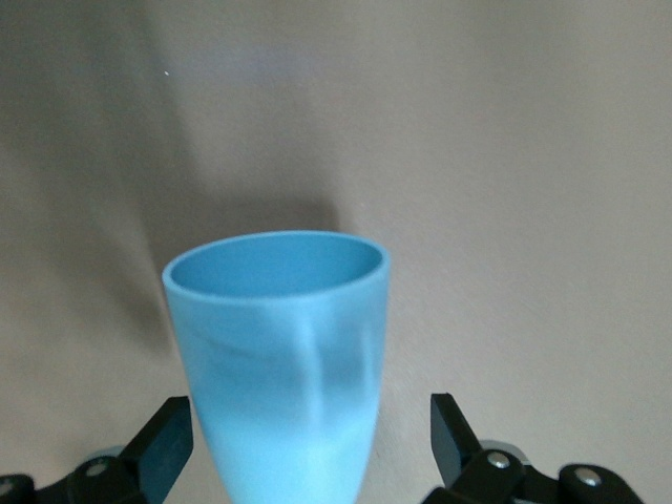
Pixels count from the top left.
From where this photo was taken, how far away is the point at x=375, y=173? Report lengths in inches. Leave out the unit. 7.5
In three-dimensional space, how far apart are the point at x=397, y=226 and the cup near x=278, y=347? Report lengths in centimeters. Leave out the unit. 10.1
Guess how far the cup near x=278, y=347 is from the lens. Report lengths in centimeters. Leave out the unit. 11.7
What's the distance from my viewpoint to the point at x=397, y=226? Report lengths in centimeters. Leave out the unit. 19.8
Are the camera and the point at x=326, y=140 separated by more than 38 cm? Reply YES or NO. NO.
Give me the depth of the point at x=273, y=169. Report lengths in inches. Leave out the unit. 7.2
